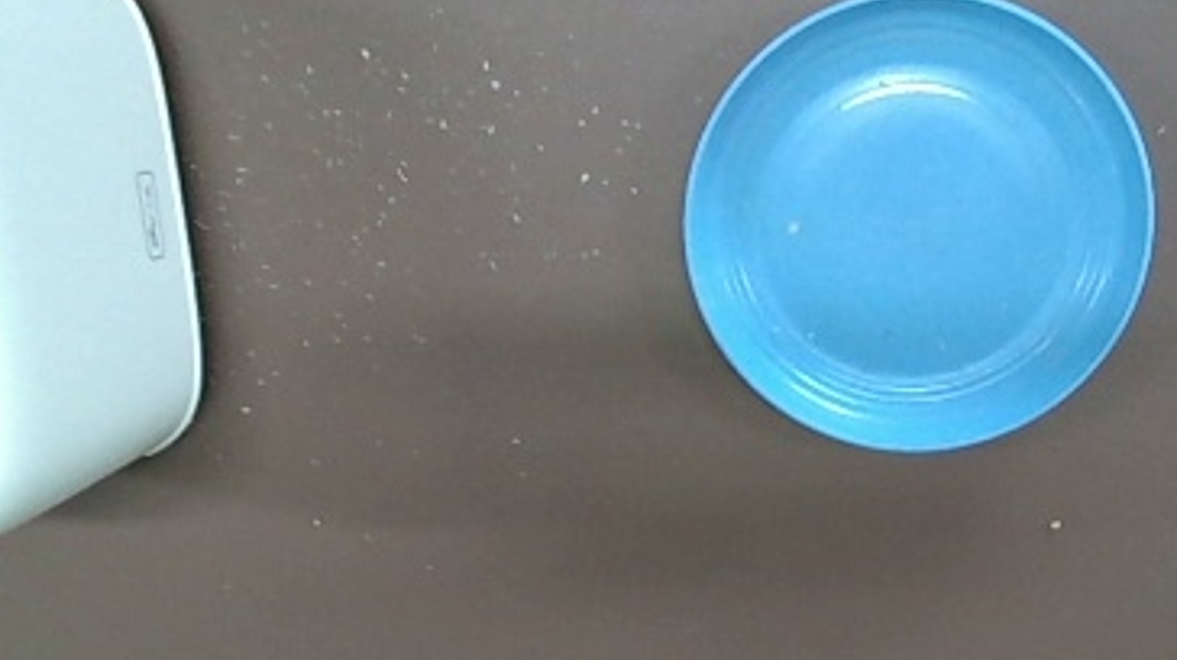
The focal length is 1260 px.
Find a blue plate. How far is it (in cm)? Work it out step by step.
Position in the image: (916, 202)
Endpoints: (687, 220), (1152, 220)
Span in the image = 1152 - 687 = 465 px
Physical span: about 19.6 cm
Distance = focal length * physical span / span in the image = 1260 * 19.6 / 465 = 53.1 cm
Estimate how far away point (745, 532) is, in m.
0.597
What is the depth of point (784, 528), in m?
0.595
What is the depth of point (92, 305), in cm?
48.5
